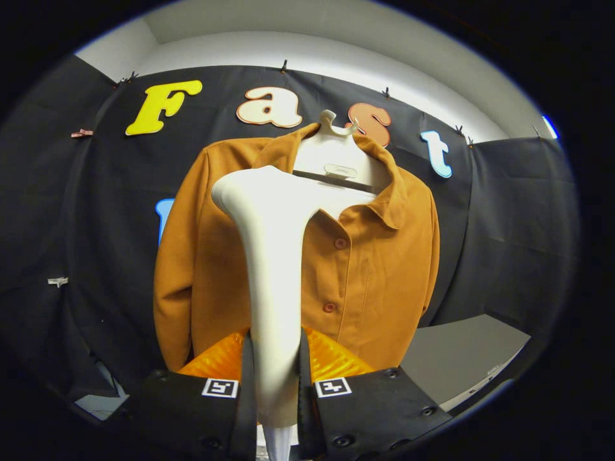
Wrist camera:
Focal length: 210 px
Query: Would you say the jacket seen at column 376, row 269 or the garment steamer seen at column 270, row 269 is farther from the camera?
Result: the jacket
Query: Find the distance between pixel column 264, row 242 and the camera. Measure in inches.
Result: 4.6 inches
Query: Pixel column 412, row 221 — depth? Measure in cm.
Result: 29.2 centimeters
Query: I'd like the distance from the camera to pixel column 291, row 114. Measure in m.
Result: 0.651 meters
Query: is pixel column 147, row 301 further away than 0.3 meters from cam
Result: yes
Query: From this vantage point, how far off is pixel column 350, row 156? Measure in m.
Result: 0.294 meters
